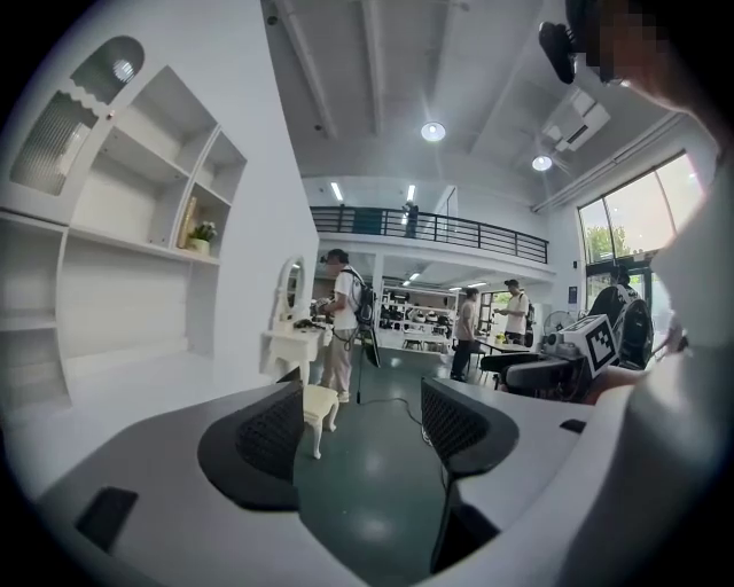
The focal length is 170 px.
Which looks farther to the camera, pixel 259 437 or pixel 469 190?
pixel 469 190

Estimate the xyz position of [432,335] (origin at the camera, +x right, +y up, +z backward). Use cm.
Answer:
(178.2, -107.0, -436.9)

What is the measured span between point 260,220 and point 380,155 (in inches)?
182.81

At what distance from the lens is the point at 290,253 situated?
1.908 meters

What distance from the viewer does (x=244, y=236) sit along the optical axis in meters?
1.126

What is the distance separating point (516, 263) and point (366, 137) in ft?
18.450

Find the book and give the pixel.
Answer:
[187, 224]

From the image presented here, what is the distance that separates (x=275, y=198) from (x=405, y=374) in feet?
10.434

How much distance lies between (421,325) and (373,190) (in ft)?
13.621

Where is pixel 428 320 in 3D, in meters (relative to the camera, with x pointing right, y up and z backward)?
(1.666, -0.675, -4.440)

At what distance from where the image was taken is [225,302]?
1004 mm

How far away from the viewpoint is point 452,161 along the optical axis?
13.342 feet

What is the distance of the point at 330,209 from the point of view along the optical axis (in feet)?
15.325

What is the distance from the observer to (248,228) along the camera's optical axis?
114.7cm

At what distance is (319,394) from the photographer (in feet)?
4.015

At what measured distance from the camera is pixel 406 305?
4.534 meters

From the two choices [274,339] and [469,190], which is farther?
[469,190]

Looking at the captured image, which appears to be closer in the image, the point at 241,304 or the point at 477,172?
the point at 241,304
